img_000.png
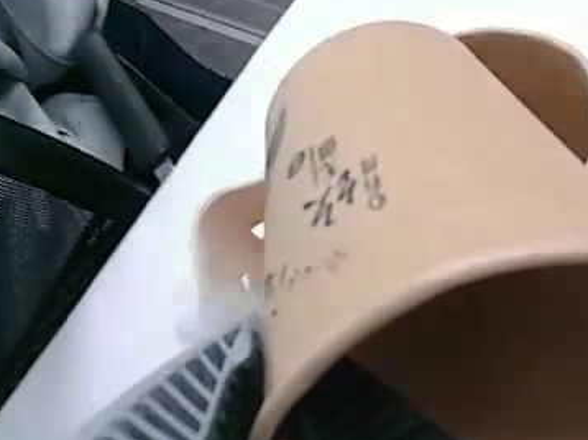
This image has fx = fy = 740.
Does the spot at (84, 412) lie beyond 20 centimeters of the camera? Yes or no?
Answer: yes
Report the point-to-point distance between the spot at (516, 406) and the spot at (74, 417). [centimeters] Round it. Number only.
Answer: 37
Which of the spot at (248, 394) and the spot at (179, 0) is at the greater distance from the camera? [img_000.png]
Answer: spot at (179, 0)
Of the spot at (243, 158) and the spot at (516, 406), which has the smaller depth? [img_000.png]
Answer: spot at (516, 406)
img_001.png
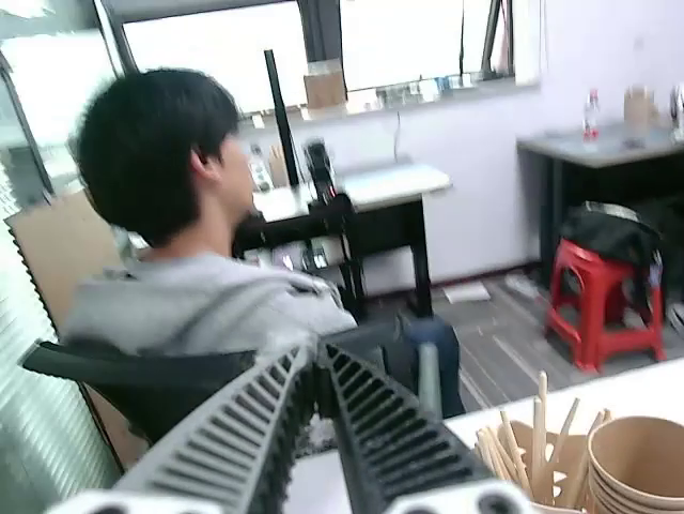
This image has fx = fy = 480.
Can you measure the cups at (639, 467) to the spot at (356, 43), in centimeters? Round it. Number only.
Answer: 213
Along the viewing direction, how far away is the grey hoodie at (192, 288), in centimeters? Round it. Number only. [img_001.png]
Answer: 61
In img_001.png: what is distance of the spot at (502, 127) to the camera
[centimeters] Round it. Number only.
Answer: 228
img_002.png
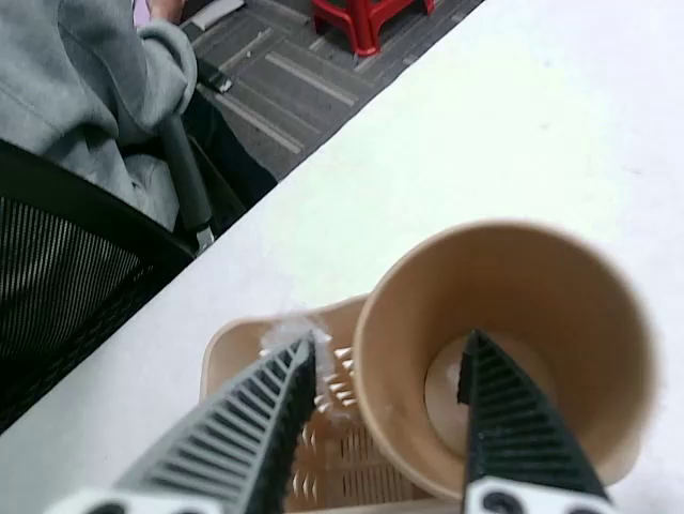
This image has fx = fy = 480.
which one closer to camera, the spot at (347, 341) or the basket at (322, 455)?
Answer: spot at (347, 341)
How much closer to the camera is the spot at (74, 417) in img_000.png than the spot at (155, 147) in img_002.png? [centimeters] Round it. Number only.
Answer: 29
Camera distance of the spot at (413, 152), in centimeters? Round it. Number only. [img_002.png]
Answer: 43
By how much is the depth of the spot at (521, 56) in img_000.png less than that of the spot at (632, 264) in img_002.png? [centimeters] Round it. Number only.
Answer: 11
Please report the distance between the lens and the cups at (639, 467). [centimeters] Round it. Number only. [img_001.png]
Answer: 35
